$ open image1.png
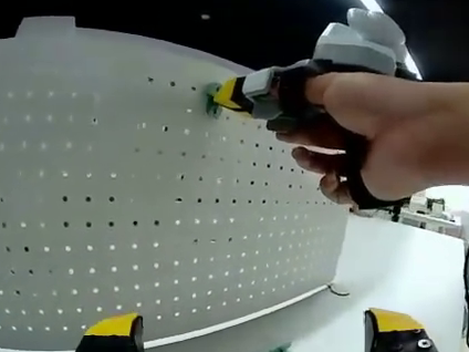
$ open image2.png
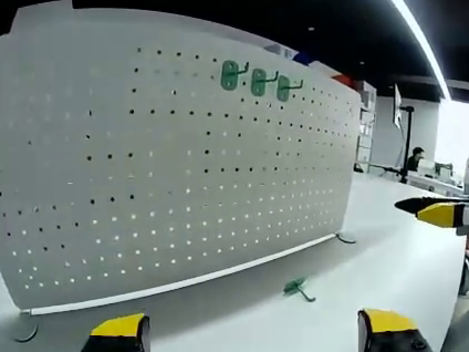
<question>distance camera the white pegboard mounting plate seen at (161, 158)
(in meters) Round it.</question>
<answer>0.29 m</answer>
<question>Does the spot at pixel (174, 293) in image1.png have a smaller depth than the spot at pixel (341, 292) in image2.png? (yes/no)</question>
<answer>yes</answer>
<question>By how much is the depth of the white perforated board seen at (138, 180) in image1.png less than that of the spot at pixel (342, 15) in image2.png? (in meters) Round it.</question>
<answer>2.20 m</answer>
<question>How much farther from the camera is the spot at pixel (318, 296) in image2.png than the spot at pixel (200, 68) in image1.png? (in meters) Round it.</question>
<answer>0.06 m</answer>
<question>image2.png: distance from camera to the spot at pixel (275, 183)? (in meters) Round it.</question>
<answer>0.40 m</answer>
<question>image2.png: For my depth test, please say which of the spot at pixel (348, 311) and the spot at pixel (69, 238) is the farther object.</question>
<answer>the spot at pixel (348, 311)</answer>
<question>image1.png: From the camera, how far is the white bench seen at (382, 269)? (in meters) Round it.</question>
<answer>0.59 m</answer>
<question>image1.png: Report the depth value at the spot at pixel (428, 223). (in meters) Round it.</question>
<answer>2.47 m</answer>
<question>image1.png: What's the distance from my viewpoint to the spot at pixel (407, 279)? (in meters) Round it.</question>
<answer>0.50 m</answer>
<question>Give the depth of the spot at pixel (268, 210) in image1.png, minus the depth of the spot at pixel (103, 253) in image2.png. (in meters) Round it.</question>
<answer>0.08 m</answer>
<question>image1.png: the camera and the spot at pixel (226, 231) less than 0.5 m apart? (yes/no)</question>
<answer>yes</answer>
